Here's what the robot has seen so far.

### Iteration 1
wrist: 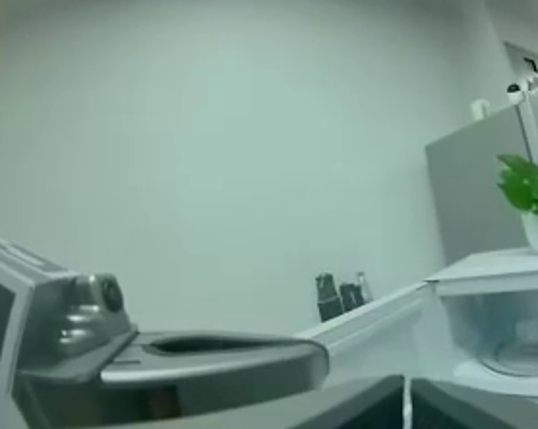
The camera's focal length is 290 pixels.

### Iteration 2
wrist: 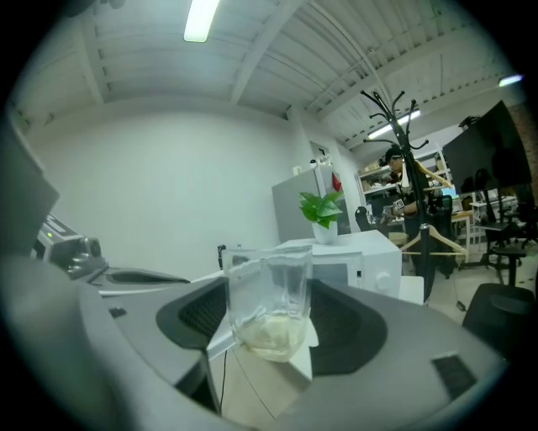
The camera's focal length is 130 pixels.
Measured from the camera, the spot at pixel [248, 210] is 1.195 m away.
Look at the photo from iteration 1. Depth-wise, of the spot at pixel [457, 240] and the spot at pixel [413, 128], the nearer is the spot at pixel [457, 240].
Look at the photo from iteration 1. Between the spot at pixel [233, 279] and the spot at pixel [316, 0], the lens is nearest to the spot at pixel [233, 279].
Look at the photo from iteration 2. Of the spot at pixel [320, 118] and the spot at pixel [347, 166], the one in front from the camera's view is the spot at pixel [320, 118].
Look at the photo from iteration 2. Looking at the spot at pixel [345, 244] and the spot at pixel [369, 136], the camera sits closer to the spot at pixel [345, 244].
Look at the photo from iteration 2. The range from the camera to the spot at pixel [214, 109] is 1.171 m.
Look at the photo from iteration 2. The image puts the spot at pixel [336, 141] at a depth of 2.675 m.
